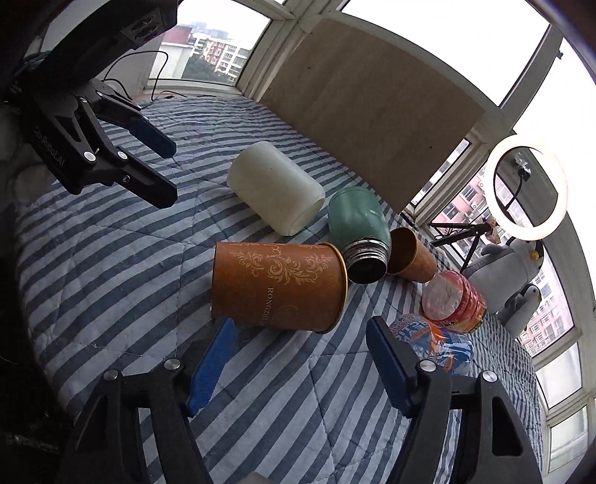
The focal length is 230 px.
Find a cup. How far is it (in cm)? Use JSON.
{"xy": [282, 286], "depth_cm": 13.8}
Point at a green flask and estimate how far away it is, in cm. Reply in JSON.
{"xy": [358, 231], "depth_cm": 24.4}
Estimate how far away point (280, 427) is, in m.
0.13
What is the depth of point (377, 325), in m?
0.10
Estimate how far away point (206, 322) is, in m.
0.15
